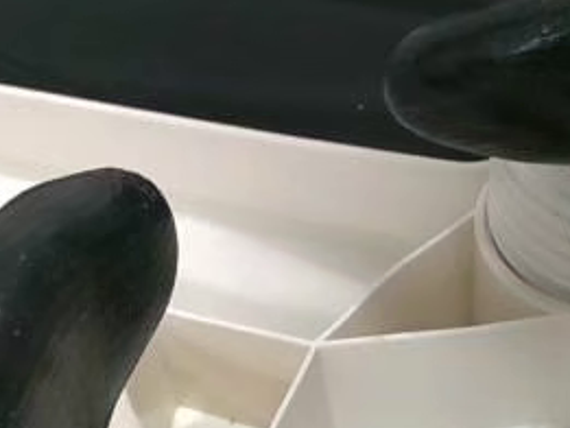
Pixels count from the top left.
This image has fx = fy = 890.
**For this image, determine the depth of point column 276, row 40.**
12.4in

**What's the range from the camera to point column 138, row 226?**
3.6in

**What distance is point column 177, row 7 from the camera at?**
13.5in

